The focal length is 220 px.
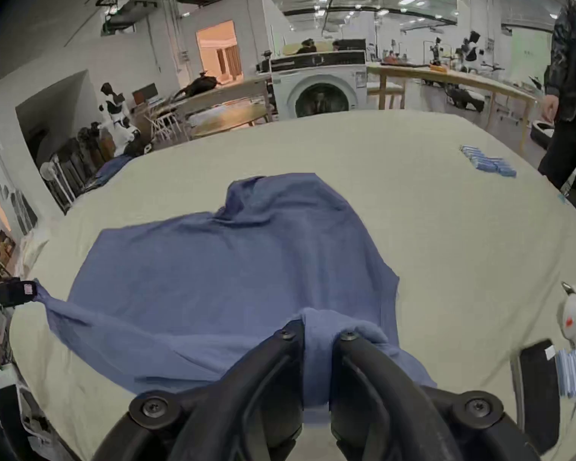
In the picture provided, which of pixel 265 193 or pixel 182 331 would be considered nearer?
pixel 182 331

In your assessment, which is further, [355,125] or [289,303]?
[355,125]

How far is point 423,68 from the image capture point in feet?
3.251

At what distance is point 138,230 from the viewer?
430mm

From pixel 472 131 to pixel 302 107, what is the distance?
40.29 inches

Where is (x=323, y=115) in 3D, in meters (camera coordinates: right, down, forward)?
(0.136, -0.478, 0.803)

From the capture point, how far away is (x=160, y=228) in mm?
409

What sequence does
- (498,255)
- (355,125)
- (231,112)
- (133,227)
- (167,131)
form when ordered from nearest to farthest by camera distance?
1. (498,255)
2. (133,227)
3. (355,125)
4. (231,112)
5. (167,131)

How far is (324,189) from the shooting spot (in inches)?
14.15

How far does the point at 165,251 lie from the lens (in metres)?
0.360

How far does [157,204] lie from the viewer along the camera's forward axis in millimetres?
510

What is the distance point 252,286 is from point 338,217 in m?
0.164

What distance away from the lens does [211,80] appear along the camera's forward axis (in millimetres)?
1300

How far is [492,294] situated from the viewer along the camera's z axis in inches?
7.30

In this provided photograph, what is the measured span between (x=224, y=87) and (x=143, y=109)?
151.79 inches

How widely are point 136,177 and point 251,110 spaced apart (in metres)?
1.301

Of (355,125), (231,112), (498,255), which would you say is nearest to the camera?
(498,255)

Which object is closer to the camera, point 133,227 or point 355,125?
point 133,227

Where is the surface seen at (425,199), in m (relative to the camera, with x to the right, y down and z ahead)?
(0.249, -0.058, 0.336)

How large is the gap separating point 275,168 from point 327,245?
0.289 metres

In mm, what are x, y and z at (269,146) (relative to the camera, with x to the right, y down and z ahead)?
(-60, -253, 625)

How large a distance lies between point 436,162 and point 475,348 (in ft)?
1.401

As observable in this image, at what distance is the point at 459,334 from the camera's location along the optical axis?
172 mm
